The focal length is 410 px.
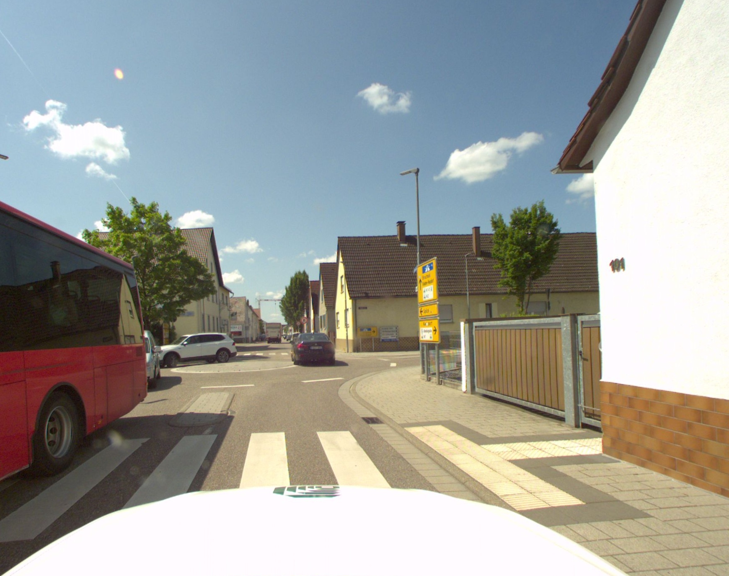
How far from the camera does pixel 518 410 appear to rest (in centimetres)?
750

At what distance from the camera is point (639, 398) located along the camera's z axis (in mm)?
4551

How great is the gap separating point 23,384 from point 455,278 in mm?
29695

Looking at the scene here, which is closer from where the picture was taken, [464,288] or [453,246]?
[464,288]

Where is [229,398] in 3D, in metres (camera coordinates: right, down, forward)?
(-3.18, 2.54, 8.97)

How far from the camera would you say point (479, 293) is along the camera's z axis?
1198 inches

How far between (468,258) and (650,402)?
96.7 feet

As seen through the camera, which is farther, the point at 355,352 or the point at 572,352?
the point at 355,352

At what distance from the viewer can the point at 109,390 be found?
17.8 ft

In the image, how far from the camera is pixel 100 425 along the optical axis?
5.02 meters

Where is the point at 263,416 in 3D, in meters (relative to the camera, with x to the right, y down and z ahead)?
(-1.86, 2.32, 7.08)

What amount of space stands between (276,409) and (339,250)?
86.5ft

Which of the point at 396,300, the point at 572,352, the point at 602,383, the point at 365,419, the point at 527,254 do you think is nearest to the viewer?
the point at 602,383

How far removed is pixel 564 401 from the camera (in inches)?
256

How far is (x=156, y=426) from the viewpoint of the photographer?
20.4 ft

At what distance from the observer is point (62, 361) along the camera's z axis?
4227 mm

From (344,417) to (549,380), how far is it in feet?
11.1

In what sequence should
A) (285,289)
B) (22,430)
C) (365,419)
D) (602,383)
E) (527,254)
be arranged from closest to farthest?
(22,430)
(602,383)
(365,419)
(527,254)
(285,289)

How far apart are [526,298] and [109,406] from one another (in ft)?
99.4

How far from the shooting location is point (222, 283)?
49920 mm

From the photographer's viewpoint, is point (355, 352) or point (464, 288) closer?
point (355, 352)

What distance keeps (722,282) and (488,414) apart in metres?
3.98

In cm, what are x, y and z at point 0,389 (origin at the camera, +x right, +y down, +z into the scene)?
(-328, 88, 313)
